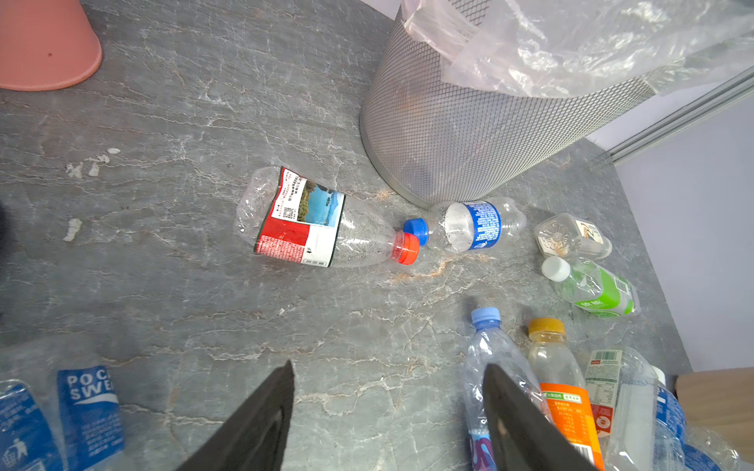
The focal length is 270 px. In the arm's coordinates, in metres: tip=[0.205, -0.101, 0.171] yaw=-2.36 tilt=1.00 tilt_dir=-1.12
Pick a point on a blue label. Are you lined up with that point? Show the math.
Blue label: at (90, 409)
Where the gripper would land, going straight down: (292, 376)
Offset right in the image ~ -0.111 m
Offset up in the image ~ -0.012 m
Image right, in the arm's axes = (cos(yaw), sin(yaw)) = (cos(-2.36), sin(-2.36)) = (-0.710, -0.704)
Image up, in the arm's axes = (-sin(yaw), cos(yaw)) = (0.704, -0.710)
Move = offset right * image right + offset up * image up = -0.111 * (-0.710, -0.704) + (-0.012) * (0.704, -0.710) = (0.070, 0.087) m
New position = tip + move = (0.205, -0.101) + (0.070, 0.087) = (0.275, -0.014) m
Length of the move = sqrt(0.070**2 + 0.087**2) = 0.112 m
Lined up (within 0.02 m)? 0.112 >= 0.02, so no
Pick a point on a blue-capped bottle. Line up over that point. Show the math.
Blue-capped bottle: at (456, 228)
Where the gripper would land, going straight down: (292, 376)
Offset right in the image ~ 0.155 m
Offset up in the image ~ 0.142 m
Image right, in the arm's axes = (cos(yaw), sin(yaw)) = (cos(-2.36), sin(-2.36)) = (-0.710, -0.704)
Image up, in the arm's axes = (-sin(yaw), cos(yaw)) = (0.704, -0.710)
Move = offset right * image right + offset up * image up = 0.155 * (-0.710, -0.704) + 0.142 * (0.704, -0.710) = (-0.010, -0.210) m
New position = tip + move = (0.205, -0.101) + (-0.010, -0.210) = (0.195, -0.311) m
Length of the move = sqrt((-0.010)**2 + (-0.210)**2) = 0.210 m
Already lined up (within 0.02 m)? 0.210 >= 0.02, so no
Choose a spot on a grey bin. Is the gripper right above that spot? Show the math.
Grey bin: at (451, 139)
Where the gripper would land, going straight down: (292, 376)
Offset right in the image ~ 0.103 m
Offset up in the image ~ 0.193 m
Image right, in the arm's axes = (cos(yaw), sin(yaw)) = (cos(-2.36), sin(-2.36)) = (-0.710, -0.704)
Image up, in the arm's axes = (-sin(yaw), cos(yaw)) = (0.704, -0.710)
Move = offset right * image right + offset up * image up = 0.103 * (-0.710, -0.704) + 0.193 * (0.704, -0.710) = (0.063, -0.210) m
New position = tip + move = (0.205, -0.101) + (0.063, -0.210) = (0.268, -0.311) m
Length of the move = sqrt(0.063**2 + (-0.210)**2) = 0.219 m
Lined up (within 0.02 m)? 0.219 >= 0.02, so no
